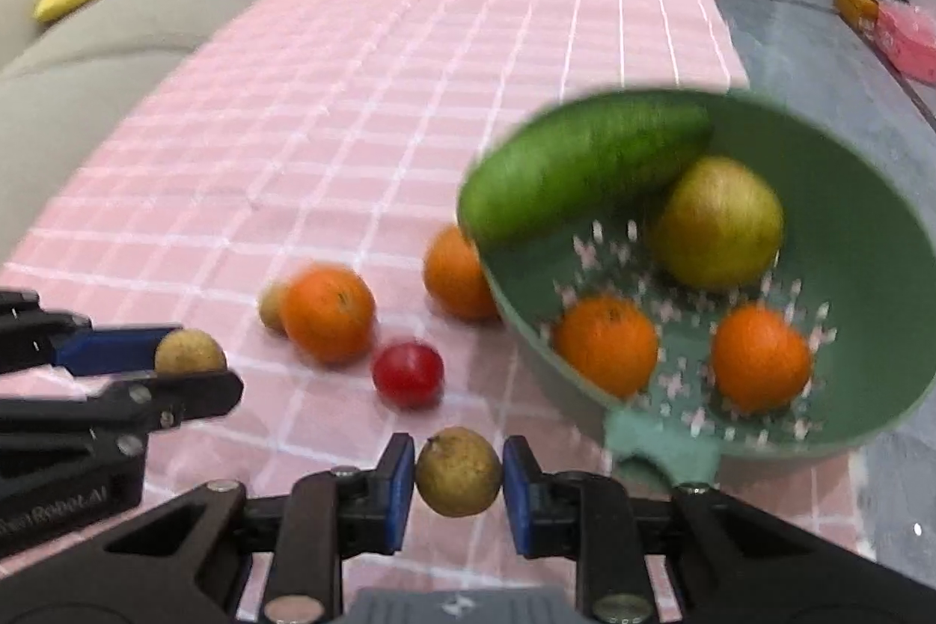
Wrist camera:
If a person described the small brown fruit at (188, 350) as being to the left of the cucumber here, did they get it right?
Yes.
Which side of the small red tomato at (408, 371) would I tap, left or right as seen in the image, to move it closer to the cucumber?
Left.
If the yellow-green fruit at (715, 236) were moved slightly leftward in the frame, would it get farther from the small red tomato at (408, 371) in the image?
No.
If both sat the same distance from one lamp, which of the small red tomato at (408, 371) or the yellow-green fruit at (715, 236) would cast the smaller shadow?
The small red tomato.
Treating the image as a 2D array with row 0 at the bottom, is the small brown fruit at (188, 350) in a higher-numbered row than the cucumber?
No.
Suppose a drawer is sized exactly for the yellow-green fruit at (715, 236). Could the small red tomato at (408, 371) go in it?
Yes.
